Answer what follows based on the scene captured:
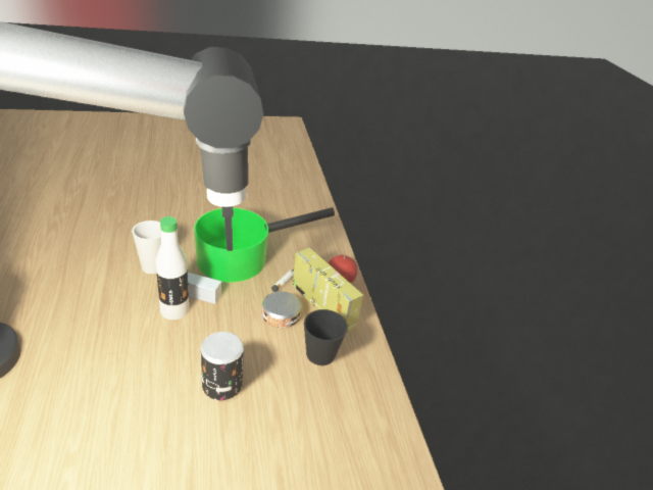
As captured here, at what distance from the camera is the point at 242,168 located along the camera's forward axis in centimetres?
82.4

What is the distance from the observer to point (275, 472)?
0.87m

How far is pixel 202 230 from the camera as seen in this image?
127.6 cm

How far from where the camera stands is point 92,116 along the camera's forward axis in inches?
71.14

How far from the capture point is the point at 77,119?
5.827 feet

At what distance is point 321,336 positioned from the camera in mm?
1095

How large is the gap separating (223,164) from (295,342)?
45.0 centimetres

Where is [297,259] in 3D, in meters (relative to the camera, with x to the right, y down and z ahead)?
(-0.065, 0.033, 1.187)

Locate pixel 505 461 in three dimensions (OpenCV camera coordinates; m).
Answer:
(0.600, 0.727, 1.779)

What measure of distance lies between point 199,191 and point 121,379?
2.196ft

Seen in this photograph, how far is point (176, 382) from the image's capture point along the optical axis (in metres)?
0.99

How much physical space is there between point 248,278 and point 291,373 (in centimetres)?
28.9

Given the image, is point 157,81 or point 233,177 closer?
point 157,81

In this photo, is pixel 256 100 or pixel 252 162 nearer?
pixel 256 100

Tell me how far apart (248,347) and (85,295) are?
37.8 centimetres

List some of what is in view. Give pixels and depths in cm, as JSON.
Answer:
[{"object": "can", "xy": [221, 365], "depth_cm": 90.6}, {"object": "box", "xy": [325, 287], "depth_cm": 112.9}, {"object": "bottle", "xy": [171, 273], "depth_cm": 103.6}]

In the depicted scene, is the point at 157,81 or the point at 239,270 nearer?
the point at 157,81

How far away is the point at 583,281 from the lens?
2.64 m
